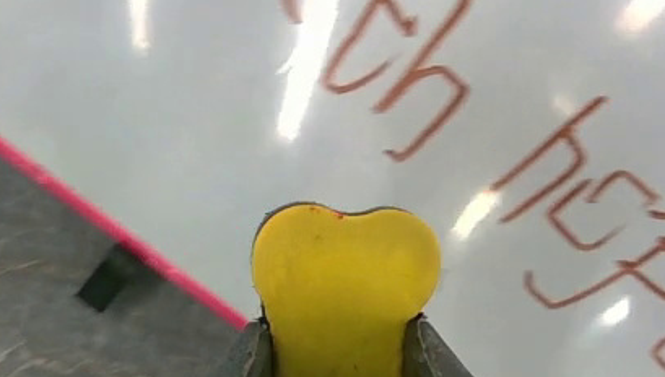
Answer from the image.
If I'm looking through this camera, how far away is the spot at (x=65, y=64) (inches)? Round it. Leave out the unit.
10
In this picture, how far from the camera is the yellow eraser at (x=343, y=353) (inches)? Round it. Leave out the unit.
5
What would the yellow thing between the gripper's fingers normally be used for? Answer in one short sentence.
It looks like an eraser, normally used for wiping off marks.
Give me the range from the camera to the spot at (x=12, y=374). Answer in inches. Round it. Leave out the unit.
11
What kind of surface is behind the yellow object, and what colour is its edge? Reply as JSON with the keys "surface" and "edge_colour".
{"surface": "glossy whiteboard", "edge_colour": "pink"}
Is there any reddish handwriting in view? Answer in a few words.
Yes, there is.
